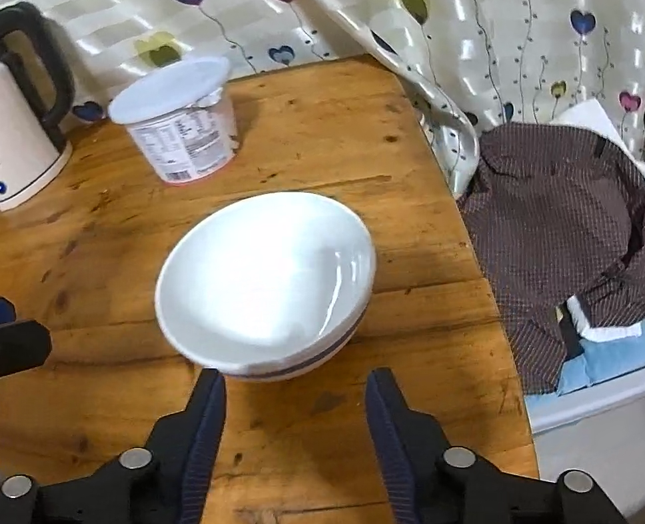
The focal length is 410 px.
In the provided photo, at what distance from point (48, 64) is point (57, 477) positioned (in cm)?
43.8

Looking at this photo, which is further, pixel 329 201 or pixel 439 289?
pixel 439 289

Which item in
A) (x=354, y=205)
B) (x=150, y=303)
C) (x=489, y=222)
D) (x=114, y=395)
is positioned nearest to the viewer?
(x=114, y=395)

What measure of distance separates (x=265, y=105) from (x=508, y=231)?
14.31 inches

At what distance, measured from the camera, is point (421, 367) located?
21.5cm

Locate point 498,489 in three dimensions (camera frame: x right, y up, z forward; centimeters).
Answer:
(3.5, -4.4, 6.6)

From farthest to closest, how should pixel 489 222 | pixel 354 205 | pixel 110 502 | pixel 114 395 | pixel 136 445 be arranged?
pixel 489 222, pixel 354 205, pixel 114 395, pixel 136 445, pixel 110 502

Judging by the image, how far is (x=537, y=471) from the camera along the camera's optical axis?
165 millimetres

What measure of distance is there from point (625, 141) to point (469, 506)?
0.796 meters

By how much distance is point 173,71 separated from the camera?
1.137 ft

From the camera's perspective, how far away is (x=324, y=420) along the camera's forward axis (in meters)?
0.205

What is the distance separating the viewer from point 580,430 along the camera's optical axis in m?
0.699

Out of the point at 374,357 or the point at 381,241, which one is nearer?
the point at 374,357

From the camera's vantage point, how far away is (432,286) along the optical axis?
9.80 inches

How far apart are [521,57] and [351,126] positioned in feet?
1.307

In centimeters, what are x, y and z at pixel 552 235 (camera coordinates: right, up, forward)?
(31.4, 3.7, 49.5)

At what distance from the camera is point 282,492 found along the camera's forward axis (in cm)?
18.2

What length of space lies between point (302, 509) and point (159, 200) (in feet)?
0.964

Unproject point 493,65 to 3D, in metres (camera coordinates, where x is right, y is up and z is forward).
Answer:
(0.248, 0.280, 0.501)

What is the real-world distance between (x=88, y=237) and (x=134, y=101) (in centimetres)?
13.6

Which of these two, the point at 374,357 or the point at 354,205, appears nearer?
the point at 374,357

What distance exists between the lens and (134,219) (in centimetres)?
34.7

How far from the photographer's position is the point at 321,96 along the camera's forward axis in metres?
0.437
